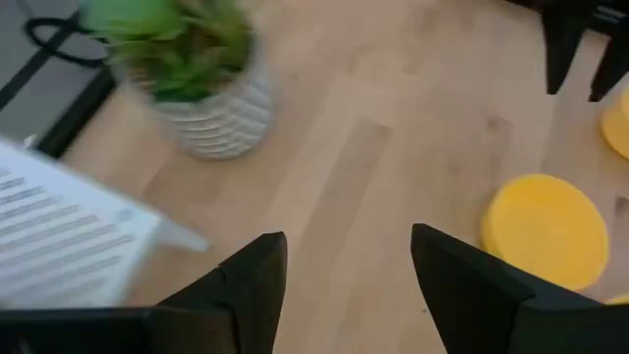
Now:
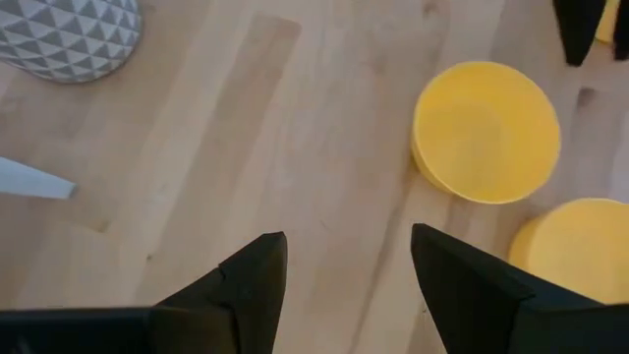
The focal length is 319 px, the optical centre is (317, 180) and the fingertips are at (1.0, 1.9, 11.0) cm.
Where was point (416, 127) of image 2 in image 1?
[492, 221]
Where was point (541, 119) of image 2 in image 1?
[591, 223]
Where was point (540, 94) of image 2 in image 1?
[589, 205]
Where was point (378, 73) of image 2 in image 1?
[452, 173]
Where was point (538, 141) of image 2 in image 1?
[589, 241]
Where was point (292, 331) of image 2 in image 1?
out of view
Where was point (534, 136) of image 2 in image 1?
[585, 236]
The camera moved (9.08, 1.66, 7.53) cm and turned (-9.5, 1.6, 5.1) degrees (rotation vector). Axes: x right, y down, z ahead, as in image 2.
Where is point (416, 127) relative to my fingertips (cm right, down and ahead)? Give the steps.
Same point in image 1: (492, 221)
Lens distortion: small
Corrected for the turn = (492, 221) rotated by (9.5, -1.6, -5.1) degrees = (481, 153)
Parallax in x = 481 - 416 = 65 px
Pixels from centre = 481 - 317 = 164 px
Depth = (focal length × move right - pixels from centre × move ahead) / parallax = (319 × 9.08 - 164 × 7.53) / 65 = (2896.52 - 1234.92) / 65 = 1661.6 / 65 = 25.6 cm
Right of the camera = (x - centre x) × depth / focal length = (416 - 317) × 25.6 / 319 = 7.9 cm
Down from the camera = (y - centre y) × depth / focal length = (127 - 180) × 25.6 / 319 = -4.3 cm
From the fingertips = (right, down, depth) - fingertips = (7.9, -4.3, 25.6) - (1.0, 1.9, 11.0) = (6.9, -6.2, 14.6) cm
If I closed now, would that point be between the fingertips? no
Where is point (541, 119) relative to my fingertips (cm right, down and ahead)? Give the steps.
Same point in image 1: (591, 223)
Lens distortion: small
Corrected for the turn = (591, 223) rotated by (9.5, -1.6, -5.1) degrees = (576, 146)
Parallax in x = 576 - 541 = 35 px
Pixels from centre = 576 - 317 = 259 px
Depth = (focal length × move right - pixels from centre × move ahead) / parallax = (319 × 9.08 - 259 × 7.53) / 35 = (2896.52 - 1950.27) / 35 = 946.25 / 35 = 27.0 cm
Right of the camera ≈ 19.2 cm
Down from the camera ≈ -5.2 cm
From the fingertips = (right, down, depth) - fingertips = (19.2, -5.2, 27.0) - (1.0, 1.9, 11.0) = (18.2, -7.1, 16.0) cm
If I closed now, would that point be between the fingertips? no
